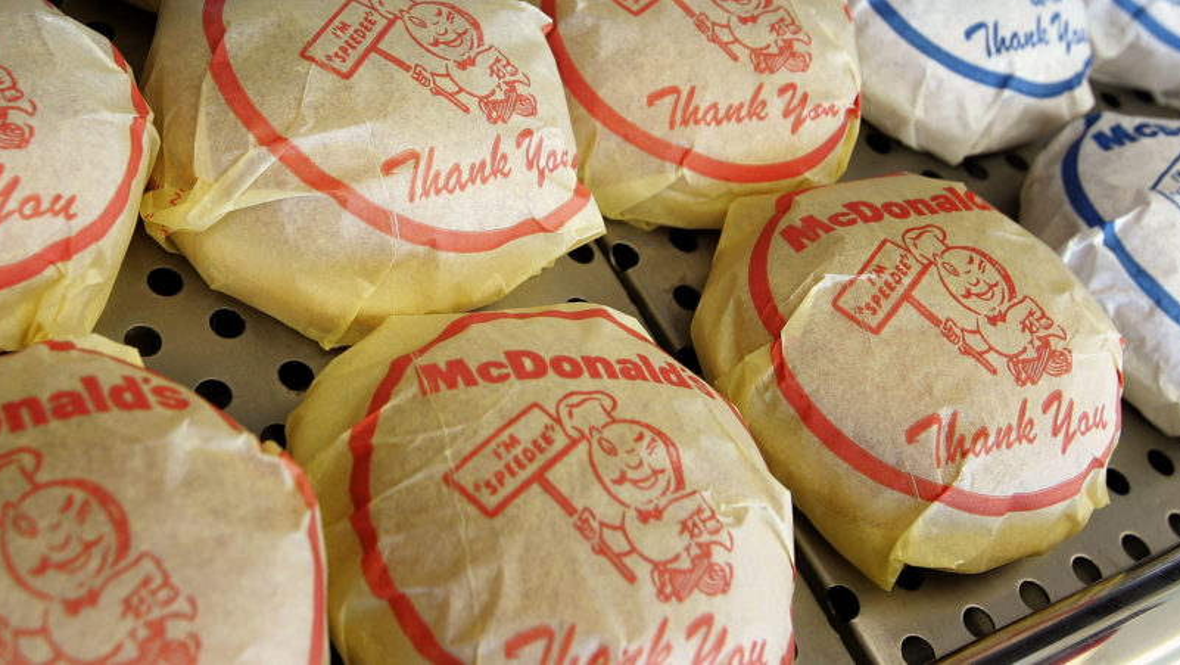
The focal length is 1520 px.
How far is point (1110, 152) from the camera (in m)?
0.437
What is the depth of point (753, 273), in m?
0.375
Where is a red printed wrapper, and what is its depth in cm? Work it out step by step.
Pixel: (355, 133)
Edge pixels: (152, 52), (595, 233)
Span in the image = sqrt((595 - 152)**2 + (233 - 52)**2) = 479 px
True span ~ 11.0 cm
Depth = focal length * true span / span in the image = 1520 * 11.0 / 479 = 34.9 cm
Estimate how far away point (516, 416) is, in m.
0.315
